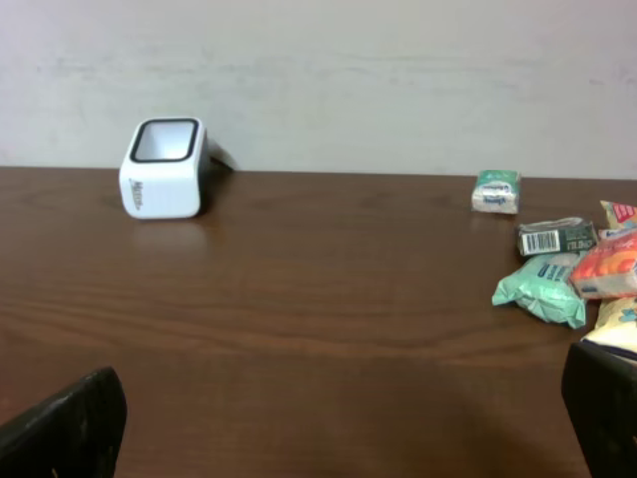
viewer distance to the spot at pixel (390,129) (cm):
57
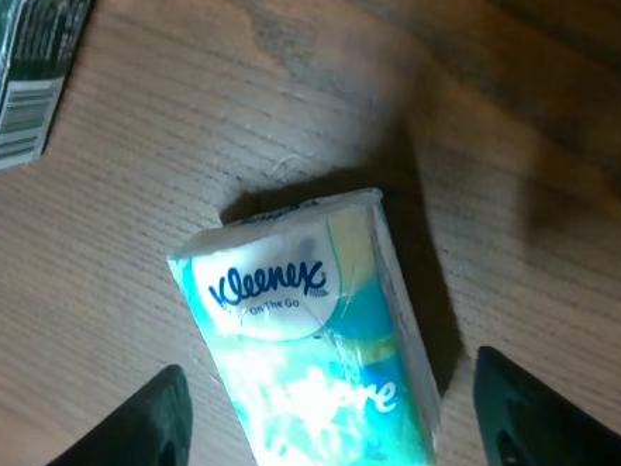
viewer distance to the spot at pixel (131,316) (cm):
16
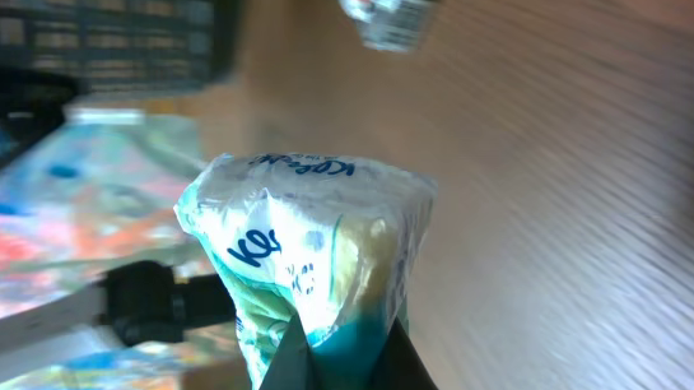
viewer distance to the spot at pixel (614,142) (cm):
14
